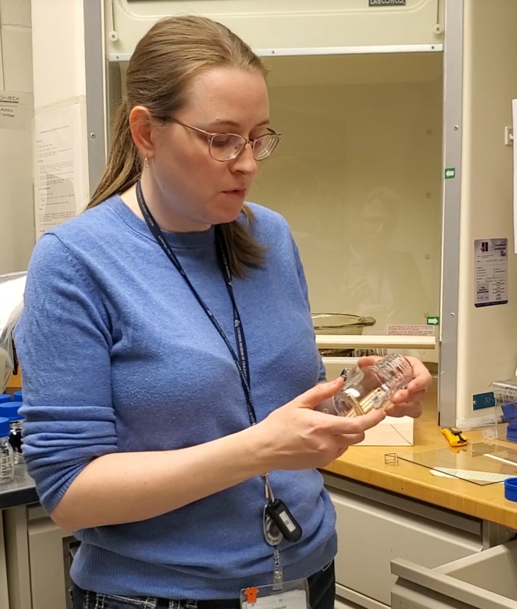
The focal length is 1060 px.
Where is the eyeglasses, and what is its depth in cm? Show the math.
Pixel: (236, 144)
Endpoints: (170, 119), (275, 147)
Size in pixels = sqrt((275 - 170)**2 + (147 - 119)**2) = 109 px
Real size ~ 13.0 cm
Depth = focal length * real size / size in pixels = 1060 * 13.0 / 109 = 126.4 cm
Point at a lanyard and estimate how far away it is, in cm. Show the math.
Pixel: (273, 506)
Endpoints: (140, 183), (280, 588)
Size in pixels = sqrt((280 - 140)**2 + (588 - 183)**2) = 429 px
Real size ~ 51.7 cm
Depth = focal length * real size / size in pixels = 1060 * 51.7 / 429 = 127.7 cm
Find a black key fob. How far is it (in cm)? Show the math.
Pixel: (284, 520)
Endpoints: (272, 503), (298, 541)
Size in pixels = sqrt((298 - 272)**2 + (541 - 503)**2) = 46 px
Real size ~ 5.5 cm
Depth = focal length * real size / size in pixels = 1060 * 5.5 / 46 = 126.7 cm
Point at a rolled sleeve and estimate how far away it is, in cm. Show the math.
Pixel: (63, 369)
Endpoints: (51, 233), (51, 511)
Size in pixels = 511 - 233 = 278 px
Real size ~ 31.0 cm
Depth = focal length * real size / size in pixels = 1060 * 31.0 / 278 = 118.2 cm
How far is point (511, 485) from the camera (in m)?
1.588
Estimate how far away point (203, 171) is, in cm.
126.4
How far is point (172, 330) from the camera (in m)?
1.225
